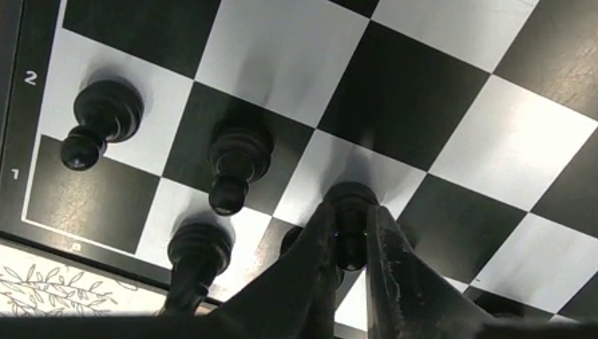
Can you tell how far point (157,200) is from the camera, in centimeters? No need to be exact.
16 centimetres
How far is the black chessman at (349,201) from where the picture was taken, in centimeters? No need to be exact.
15 centimetres
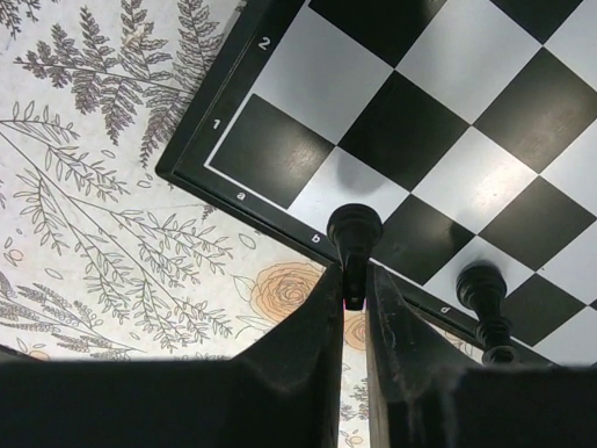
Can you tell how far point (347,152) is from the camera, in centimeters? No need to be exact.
17 centimetres
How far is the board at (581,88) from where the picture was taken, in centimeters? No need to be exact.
15 centimetres
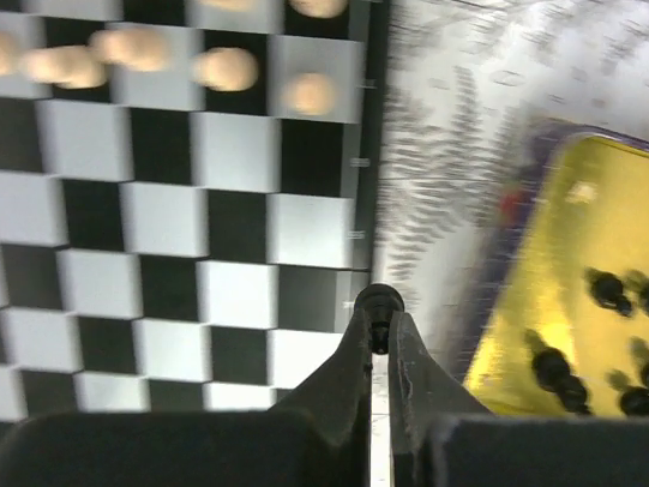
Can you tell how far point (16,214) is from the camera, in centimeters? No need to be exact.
25 centimetres
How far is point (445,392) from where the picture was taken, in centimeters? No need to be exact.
8 centimetres
